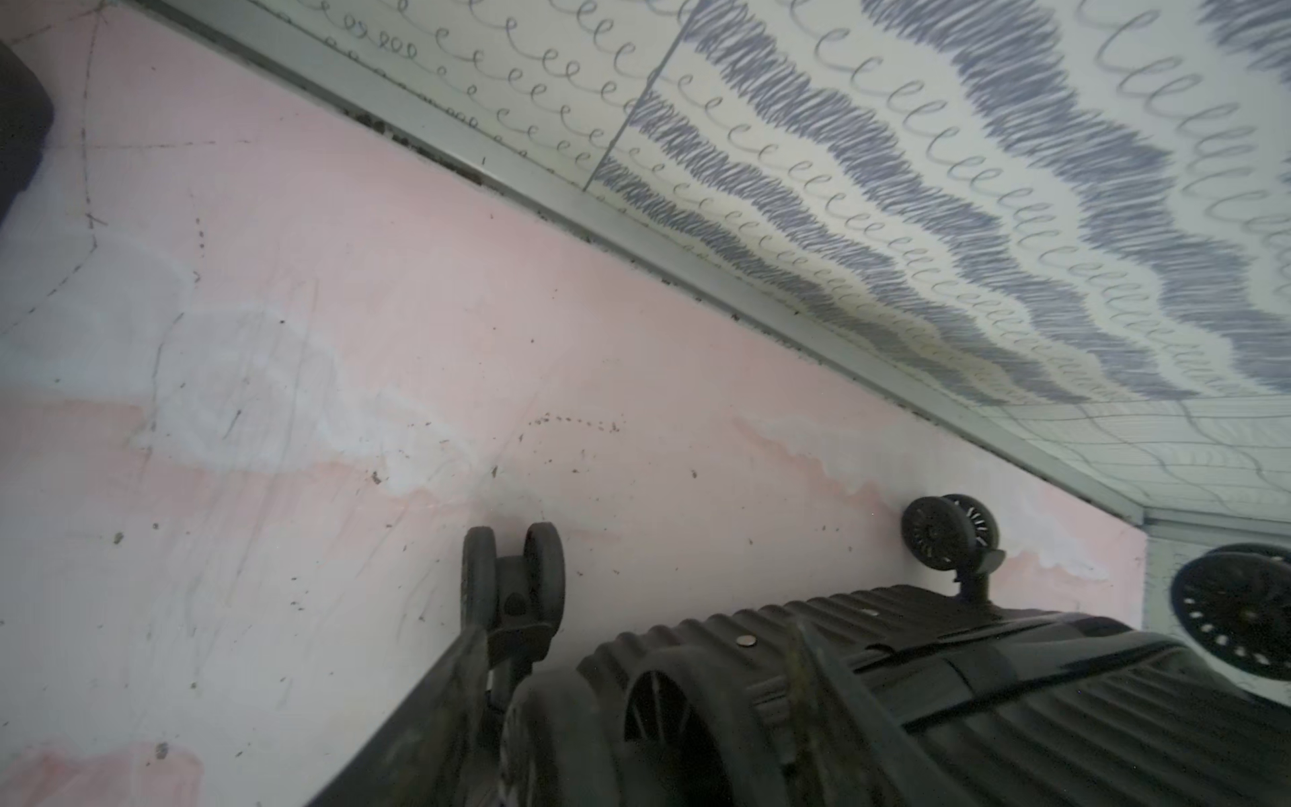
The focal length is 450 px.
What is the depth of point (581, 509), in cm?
26.6
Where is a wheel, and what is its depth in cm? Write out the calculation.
Location: (939, 533)
Opposite edges: (939, 497), (939, 569)
Size in the image = 569 − 497 = 72 px
True size ≈ 5.1 cm
Depth = focal length × true size ÷ size in the image = 450 × 5.1 ÷ 72 = 31.9 cm
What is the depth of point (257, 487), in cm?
20.5
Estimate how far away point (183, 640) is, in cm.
19.2
